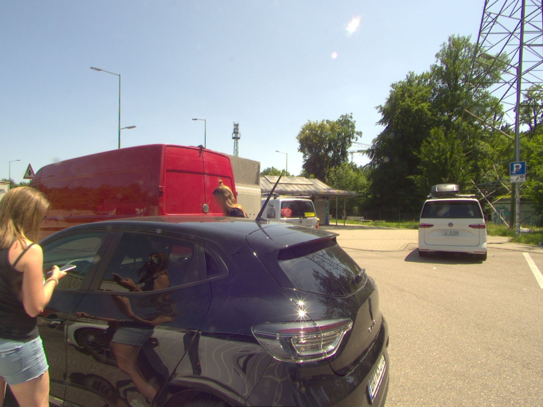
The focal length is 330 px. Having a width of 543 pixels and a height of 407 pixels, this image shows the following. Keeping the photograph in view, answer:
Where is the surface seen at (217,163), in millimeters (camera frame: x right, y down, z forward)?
(-958, -675, 5847)

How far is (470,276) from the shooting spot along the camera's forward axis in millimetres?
7856

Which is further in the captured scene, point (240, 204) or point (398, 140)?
point (398, 140)

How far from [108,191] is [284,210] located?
641 cm

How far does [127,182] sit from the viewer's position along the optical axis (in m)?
5.27

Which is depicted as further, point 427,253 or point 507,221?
point 507,221

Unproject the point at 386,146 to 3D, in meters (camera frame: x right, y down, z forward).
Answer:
(16.85, -8.12, 49.68)

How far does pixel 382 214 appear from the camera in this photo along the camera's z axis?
186 feet

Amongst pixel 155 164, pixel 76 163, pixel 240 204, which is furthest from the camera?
pixel 76 163

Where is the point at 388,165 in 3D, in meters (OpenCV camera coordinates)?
(17.82, -5.63, 51.52)

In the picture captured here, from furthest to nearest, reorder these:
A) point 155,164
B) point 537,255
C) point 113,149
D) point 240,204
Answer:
1. point 537,255
2. point 113,149
3. point 155,164
4. point 240,204

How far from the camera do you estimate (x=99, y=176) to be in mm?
5784

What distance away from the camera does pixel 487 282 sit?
282 inches

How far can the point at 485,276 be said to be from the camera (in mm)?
7770

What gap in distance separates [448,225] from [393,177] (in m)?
45.4

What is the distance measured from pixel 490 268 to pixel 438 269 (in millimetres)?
1497

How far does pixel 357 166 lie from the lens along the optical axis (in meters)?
67.3

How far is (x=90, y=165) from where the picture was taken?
6.03m

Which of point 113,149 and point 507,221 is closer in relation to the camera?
point 113,149

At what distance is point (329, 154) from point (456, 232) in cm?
5749

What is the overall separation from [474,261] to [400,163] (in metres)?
42.1

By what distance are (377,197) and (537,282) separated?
54178 mm

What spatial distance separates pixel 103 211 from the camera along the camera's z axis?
220 inches
